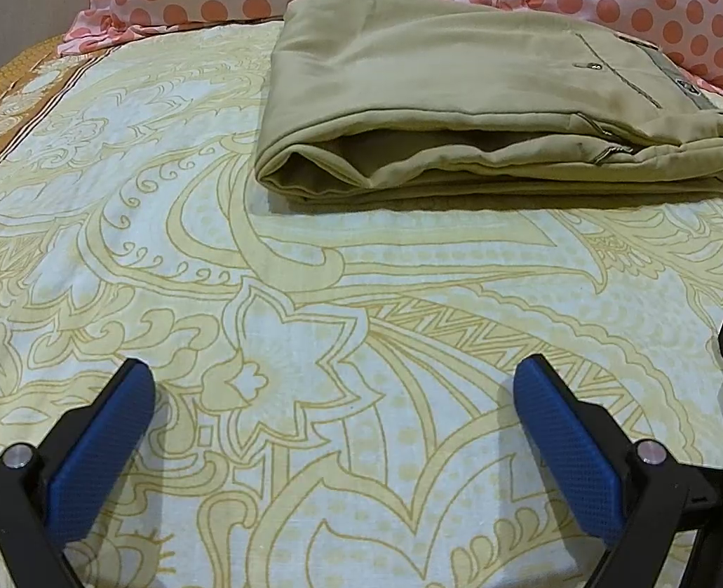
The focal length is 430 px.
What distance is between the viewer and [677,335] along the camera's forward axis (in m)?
0.13

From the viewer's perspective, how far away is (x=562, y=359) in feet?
0.40

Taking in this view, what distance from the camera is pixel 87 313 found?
0.12 metres

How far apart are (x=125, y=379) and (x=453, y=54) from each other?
240 mm

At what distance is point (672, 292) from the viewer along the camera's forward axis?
0.14 m

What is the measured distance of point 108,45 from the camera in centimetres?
32.7

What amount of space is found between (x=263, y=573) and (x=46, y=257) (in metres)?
0.14

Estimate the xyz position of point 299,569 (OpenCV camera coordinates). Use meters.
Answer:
(-0.013, 0.063, 0.083)

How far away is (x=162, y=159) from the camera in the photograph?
182mm

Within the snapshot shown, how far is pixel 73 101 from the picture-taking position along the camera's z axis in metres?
0.24

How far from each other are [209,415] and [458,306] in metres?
0.08

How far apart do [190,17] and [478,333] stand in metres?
0.41

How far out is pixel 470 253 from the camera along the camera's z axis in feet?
0.49

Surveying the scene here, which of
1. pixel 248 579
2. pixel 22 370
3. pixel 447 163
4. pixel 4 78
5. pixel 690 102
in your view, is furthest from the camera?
pixel 4 78

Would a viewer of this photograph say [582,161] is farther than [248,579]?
Yes

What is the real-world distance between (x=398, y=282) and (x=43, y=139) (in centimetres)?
24.0

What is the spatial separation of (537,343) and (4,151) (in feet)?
1.04

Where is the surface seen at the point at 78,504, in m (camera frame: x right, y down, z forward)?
(-0.053, 0.042, 0.062)

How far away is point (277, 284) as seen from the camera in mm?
137

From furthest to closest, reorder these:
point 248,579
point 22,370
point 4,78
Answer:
point 4,78 → point 22,370 → point 248,579

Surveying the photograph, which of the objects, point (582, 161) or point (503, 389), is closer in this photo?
point (503, 389)

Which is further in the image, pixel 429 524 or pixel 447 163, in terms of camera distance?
pixel 447 163

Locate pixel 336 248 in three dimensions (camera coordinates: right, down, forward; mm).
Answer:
(-9, -16, 149)
